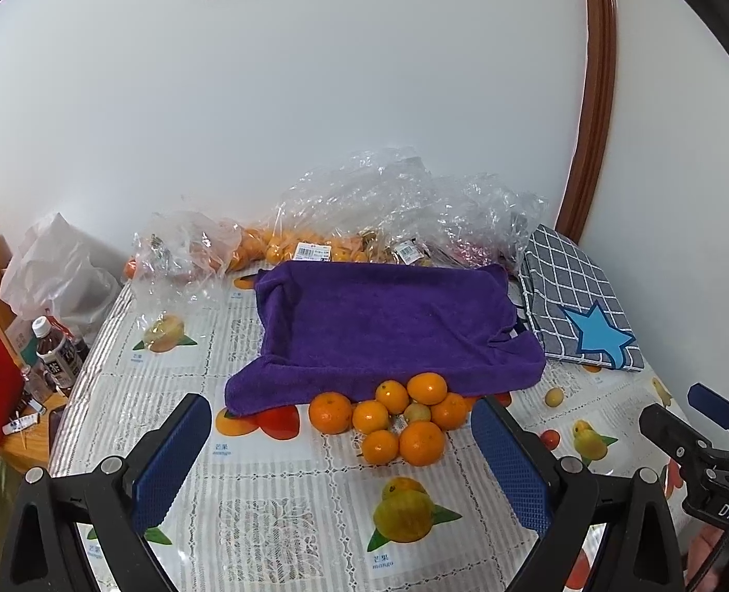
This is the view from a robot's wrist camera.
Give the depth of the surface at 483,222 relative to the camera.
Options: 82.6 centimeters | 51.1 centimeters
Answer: 51.1 centimeters
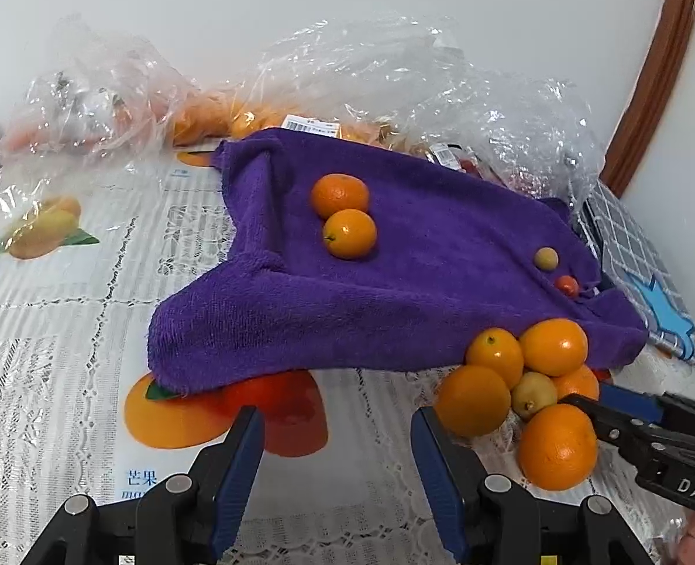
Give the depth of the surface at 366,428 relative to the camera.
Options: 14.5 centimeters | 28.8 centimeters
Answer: 14.5 centimeters
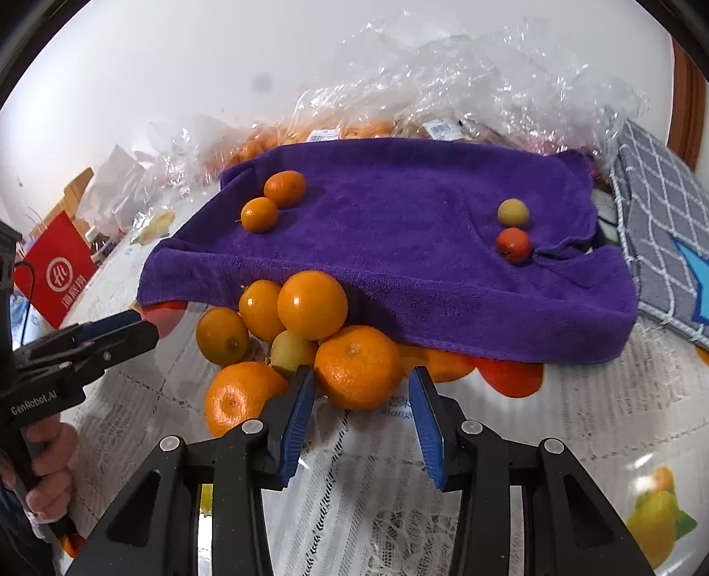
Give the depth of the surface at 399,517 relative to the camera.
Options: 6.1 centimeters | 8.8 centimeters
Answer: 8.8 centimeters
